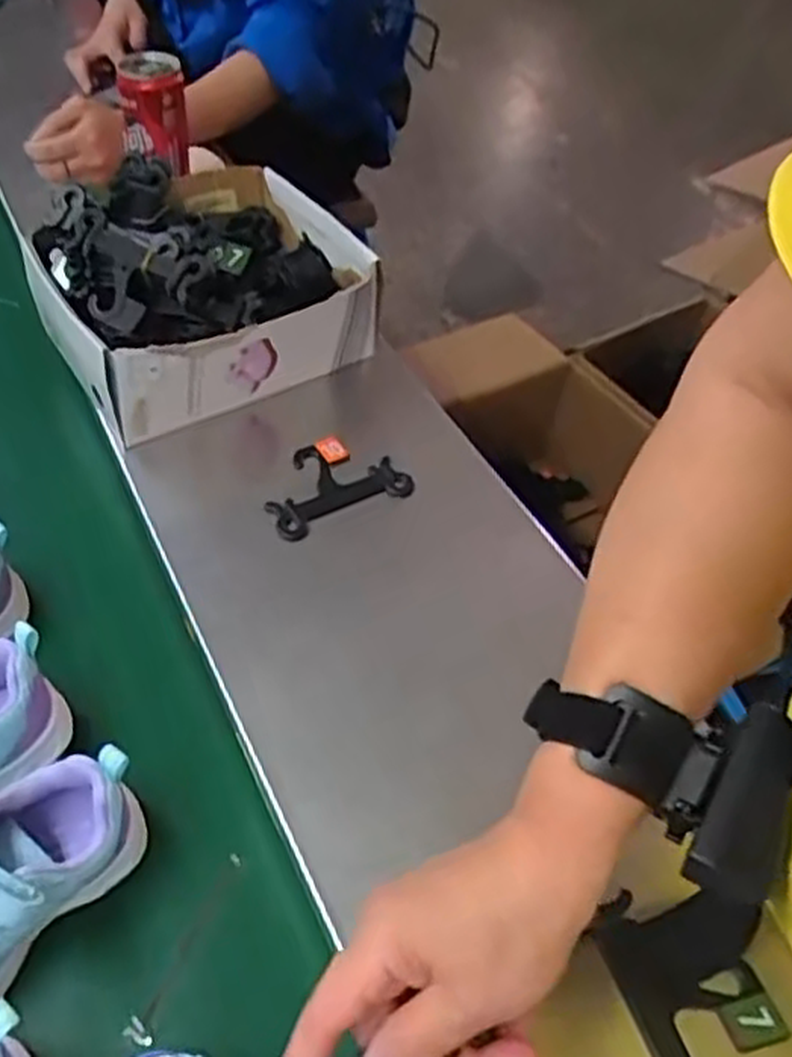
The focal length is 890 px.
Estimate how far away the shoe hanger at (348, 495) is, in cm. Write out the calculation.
Endpoints: (264, 510), (390, 459)
Actual size ≈ 9.5 cm
Size in the image = √((390 − 264)² + (510 − 459)²) = 136 px
Depth = focal length × actual size / size in the image = 890 × 9.5 / 136 = 62.2 cm
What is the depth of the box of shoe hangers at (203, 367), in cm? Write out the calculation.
Endpoints: (54, 345), (378, 259)
Actual size ≈ 25.9 cm
Size in the image = √((378 − 54)² + (345 − 259)²) = 335 px
Depth = focal length × actual size / size in the image = 890 × 25.9 / 335 = 68.8 cm
